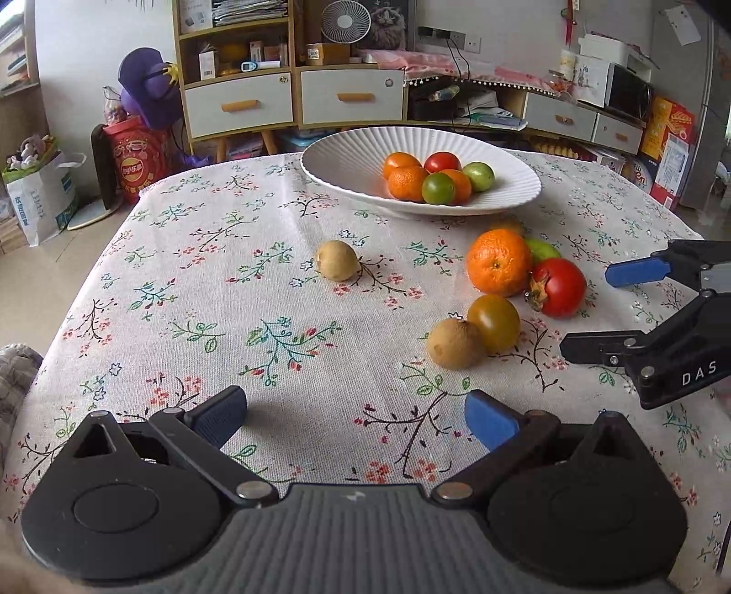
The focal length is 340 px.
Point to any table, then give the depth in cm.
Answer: (192, 283), 21.2 cm
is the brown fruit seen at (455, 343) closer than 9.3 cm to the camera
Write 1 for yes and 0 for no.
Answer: 0
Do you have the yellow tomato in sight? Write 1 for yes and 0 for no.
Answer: 1
